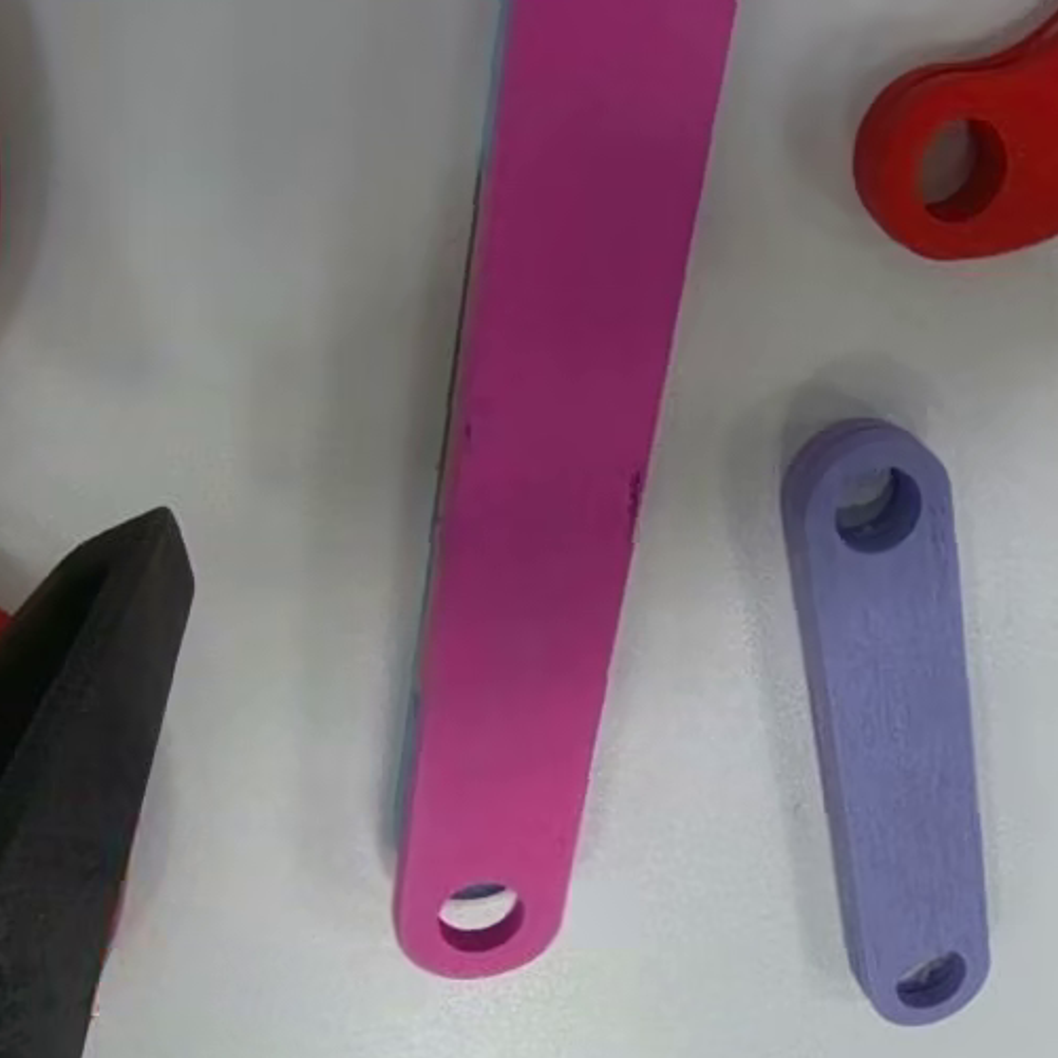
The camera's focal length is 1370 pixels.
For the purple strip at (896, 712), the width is twenty millimetres.
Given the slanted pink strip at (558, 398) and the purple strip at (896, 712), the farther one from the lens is the purple strip.
